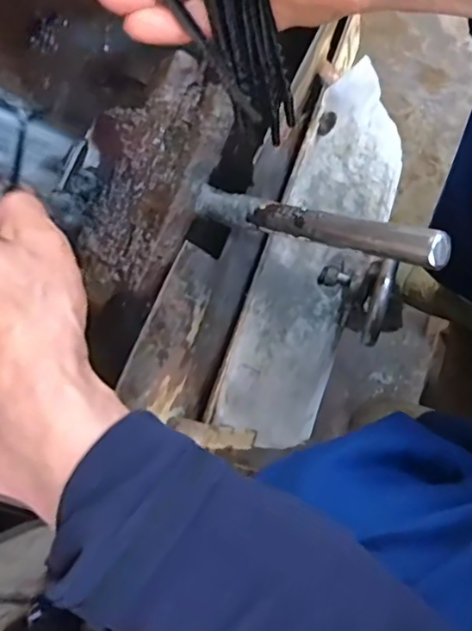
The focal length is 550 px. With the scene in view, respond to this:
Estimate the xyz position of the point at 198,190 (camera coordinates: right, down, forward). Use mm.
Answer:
(-18, -86, 369)

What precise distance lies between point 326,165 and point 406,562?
339 mm

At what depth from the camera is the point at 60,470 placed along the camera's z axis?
0.799 feet

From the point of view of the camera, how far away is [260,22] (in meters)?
0.27

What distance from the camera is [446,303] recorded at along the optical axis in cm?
66.5

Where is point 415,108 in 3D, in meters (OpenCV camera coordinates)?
(0.432, -0.496, 1.179)

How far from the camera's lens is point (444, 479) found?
319 mm

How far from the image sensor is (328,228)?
30.4cm

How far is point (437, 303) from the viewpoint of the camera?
0.67 m

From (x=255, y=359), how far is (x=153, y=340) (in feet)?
0.48

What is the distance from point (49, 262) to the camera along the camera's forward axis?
0.29 m

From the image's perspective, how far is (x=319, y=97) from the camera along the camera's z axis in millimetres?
447

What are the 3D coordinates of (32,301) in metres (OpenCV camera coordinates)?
(-0.083, -0.010, 0.273)

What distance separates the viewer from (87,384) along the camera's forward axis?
0.26 m
